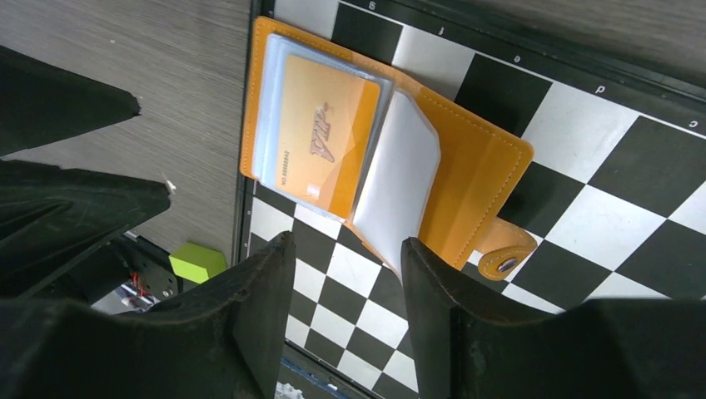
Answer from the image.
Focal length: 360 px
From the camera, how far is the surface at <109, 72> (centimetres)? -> About 30.6 centimetres.
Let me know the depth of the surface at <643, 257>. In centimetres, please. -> About 16.7 centimetres.
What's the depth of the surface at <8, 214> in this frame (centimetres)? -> About 12.1 centimetres.
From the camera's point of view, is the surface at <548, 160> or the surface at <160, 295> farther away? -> The surface at <160, 295>.
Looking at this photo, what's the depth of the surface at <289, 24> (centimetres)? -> About 19.1 centimetres.
